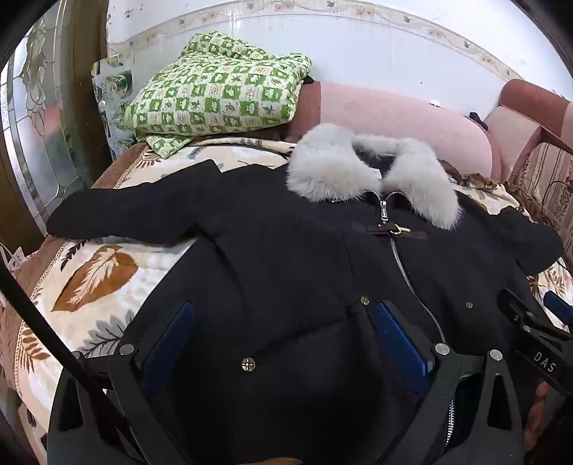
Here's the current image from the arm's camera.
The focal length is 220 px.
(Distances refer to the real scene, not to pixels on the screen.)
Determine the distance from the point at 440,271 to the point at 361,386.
About 19.8 cm
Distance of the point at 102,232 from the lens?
About 26.2 cm
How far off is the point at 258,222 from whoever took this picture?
About 24.9 cm
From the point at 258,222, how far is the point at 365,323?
About 15.6 cm
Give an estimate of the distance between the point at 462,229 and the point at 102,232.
About 61.1 cm
